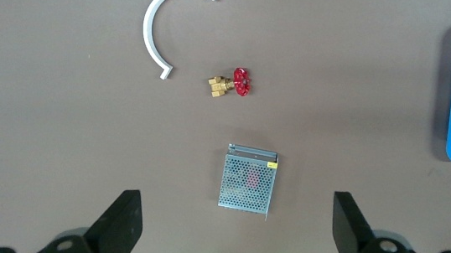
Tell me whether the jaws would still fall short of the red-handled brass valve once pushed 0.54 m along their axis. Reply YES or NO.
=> NO
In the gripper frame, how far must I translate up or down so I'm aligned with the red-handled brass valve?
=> 0.033 m up
